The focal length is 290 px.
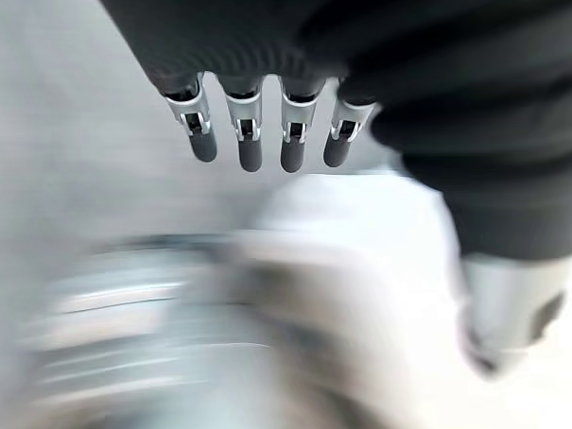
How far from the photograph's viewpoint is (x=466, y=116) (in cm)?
6.4

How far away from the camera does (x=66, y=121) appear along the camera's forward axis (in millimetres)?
564

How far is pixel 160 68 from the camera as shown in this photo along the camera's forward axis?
0.094m

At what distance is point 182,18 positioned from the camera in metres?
0.069

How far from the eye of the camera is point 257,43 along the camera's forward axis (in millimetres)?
72

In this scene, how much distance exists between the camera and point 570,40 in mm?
48

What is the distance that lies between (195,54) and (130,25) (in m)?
0.015

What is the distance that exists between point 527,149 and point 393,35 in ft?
0.128

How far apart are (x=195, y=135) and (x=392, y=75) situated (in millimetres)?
123

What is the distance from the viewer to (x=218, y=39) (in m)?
0.074

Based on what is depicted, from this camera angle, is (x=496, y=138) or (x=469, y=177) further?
(x=469, y=177)

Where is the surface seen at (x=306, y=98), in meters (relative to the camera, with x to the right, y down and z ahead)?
(0.010, -0.054, 0.143)

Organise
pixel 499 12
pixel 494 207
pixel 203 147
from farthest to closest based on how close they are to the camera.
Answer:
pixel 203 147, pixel 494 207, pixel 499 12

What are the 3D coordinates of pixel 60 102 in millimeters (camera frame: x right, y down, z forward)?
(-408, -202, 558)

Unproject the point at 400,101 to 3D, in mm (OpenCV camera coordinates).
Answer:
(27, -26, 70)

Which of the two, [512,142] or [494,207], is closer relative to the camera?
[512,142]

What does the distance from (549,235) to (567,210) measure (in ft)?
0.040

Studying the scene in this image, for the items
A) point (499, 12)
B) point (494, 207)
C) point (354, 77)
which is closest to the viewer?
point (499, 12)

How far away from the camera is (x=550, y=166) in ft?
0.228

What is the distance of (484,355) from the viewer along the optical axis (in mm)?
160

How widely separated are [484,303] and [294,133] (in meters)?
0.129

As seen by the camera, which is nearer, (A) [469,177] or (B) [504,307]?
(A) [469,177]

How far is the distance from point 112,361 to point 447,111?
0.967ft
